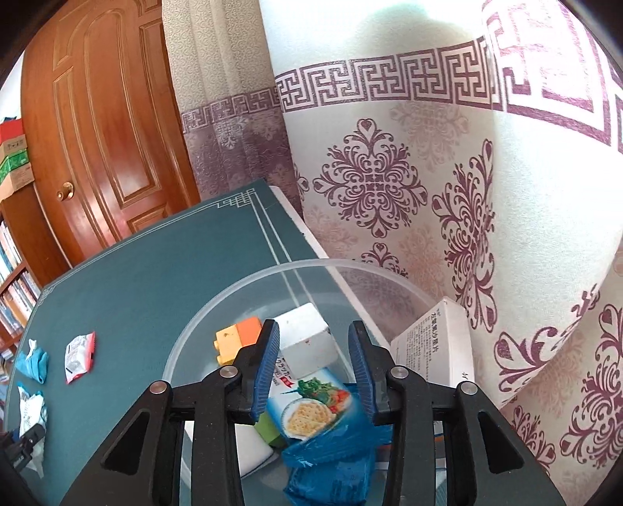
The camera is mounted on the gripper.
Input: If you stretched a string from the spot at 196,188 straight to the spot at 134,115, how long would it be?
Output: 15.2 inches
Input: I'd like the distance from the camera to the spot at 302,239.
Output: 12.4 inches
Input: Work out how far the spot at 196,188 is from the camera's viewpoint.
Output: 30.7 inches
Input: Estimate the distance between the camera and the spot at 134,115.
Output: 20.9 inches
Input: If you stretched a string from the spot at 501,292 straight to the spot at 316,253, how long would it be?
Output: 8.7 inches
Input: In terms of distance from the camera, by what margin does the spot at 161,248 exceed the spot at 501,292?
Output: 11.2 inches
Input: Between the spot at 316,253 and the spot at 174,188, what's closest to the camera?
Output: the spot at 316,253
